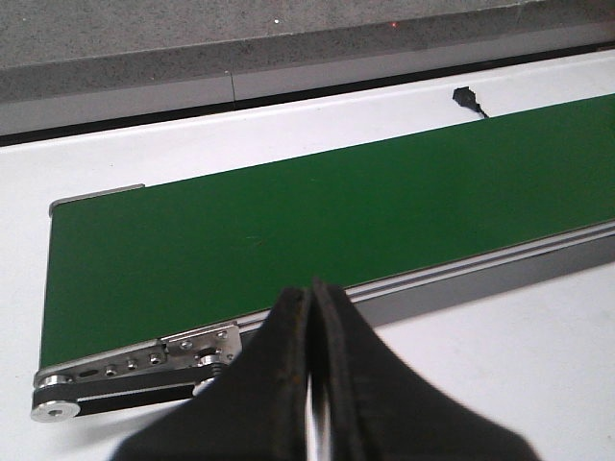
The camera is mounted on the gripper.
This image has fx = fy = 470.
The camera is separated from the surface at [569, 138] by 17.8 inches.
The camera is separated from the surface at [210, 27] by 21.5 inches.
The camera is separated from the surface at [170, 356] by 12.8 inches.
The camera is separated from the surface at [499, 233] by 14.8 inches.
